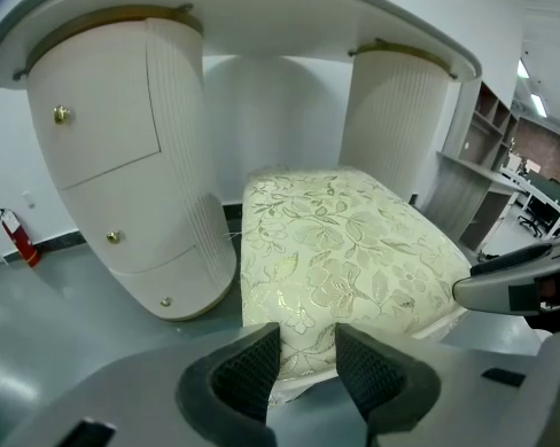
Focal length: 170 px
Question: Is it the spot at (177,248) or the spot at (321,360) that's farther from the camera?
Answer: The spot at (177,248)

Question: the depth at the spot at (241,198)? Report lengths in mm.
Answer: Approximately 876 mm

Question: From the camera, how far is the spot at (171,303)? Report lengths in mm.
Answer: Approximately 417 mm

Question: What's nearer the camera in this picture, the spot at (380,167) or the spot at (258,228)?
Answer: The spot at (258,228)

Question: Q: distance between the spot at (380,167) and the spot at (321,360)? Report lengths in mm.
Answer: Approximately 491 mm

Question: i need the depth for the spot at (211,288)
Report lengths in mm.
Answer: Approximately 479 mm

